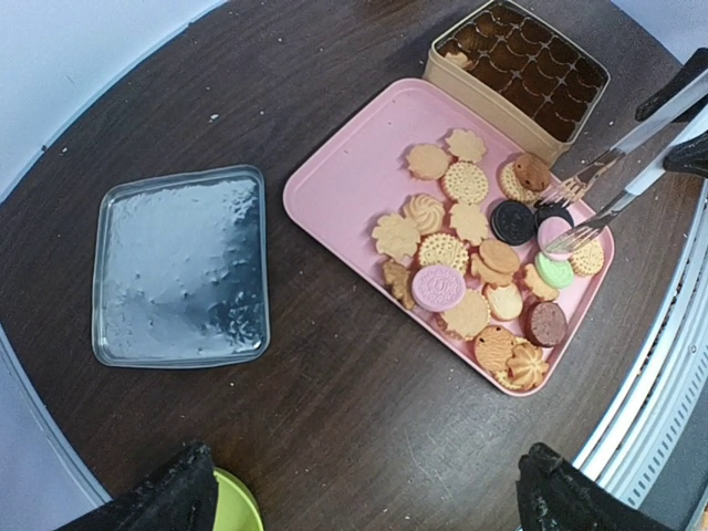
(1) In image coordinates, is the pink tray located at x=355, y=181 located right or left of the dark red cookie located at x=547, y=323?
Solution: Left.
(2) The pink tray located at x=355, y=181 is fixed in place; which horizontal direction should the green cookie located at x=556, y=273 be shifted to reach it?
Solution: Left.
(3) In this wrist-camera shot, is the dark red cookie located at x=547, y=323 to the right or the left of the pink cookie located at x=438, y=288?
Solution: Right.
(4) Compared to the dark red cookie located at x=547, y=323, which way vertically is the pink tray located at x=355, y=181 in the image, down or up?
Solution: Up.
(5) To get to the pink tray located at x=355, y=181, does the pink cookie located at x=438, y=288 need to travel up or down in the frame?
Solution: Up.
